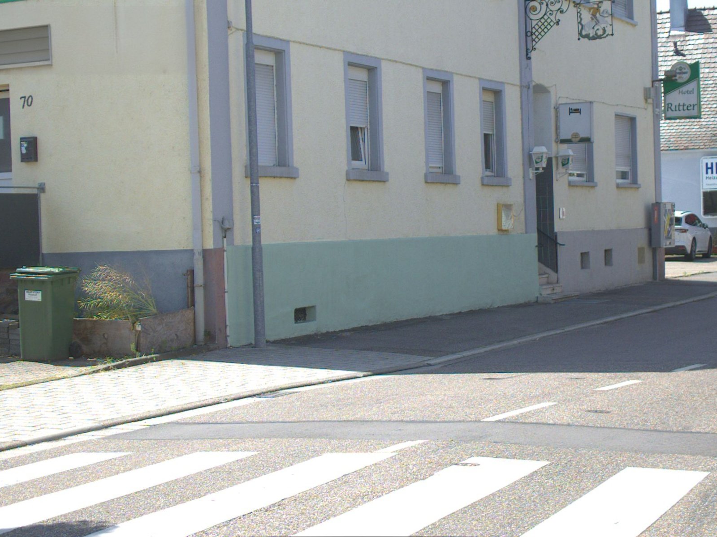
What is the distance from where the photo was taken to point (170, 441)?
1146 centimetres

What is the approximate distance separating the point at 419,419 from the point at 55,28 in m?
9.70

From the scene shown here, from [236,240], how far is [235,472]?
9.17 metres

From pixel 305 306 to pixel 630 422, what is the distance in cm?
919

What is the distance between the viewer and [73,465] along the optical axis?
10412 mm

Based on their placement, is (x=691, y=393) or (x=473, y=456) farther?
(x=691, y=393)

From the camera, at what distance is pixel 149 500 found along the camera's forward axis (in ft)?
28.8

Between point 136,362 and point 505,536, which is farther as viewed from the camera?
point 136,362

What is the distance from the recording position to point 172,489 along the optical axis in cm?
901

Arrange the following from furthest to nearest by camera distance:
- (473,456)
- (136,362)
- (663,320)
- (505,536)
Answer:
(663,320)
(136,362)
(473,456)
(505,536)

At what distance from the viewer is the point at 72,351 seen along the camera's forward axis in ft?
57.7

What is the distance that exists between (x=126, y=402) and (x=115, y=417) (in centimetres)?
110

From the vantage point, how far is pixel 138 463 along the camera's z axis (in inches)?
406

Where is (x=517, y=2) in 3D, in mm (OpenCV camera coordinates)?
(2813, -4693, 27179)

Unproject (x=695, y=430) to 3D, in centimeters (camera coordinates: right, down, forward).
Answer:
(245, 117, 1120)

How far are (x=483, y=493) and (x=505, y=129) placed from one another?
18.9 meters

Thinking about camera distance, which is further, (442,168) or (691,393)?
(442,168)

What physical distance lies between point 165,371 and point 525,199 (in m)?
12.2

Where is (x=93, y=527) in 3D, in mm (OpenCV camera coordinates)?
(-1351, 1316, 7832)

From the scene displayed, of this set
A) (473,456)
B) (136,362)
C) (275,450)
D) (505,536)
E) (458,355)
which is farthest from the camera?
(458,355)

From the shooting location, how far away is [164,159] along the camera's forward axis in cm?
1891

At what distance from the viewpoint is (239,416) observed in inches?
516

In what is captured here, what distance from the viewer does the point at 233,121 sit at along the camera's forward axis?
18747mm
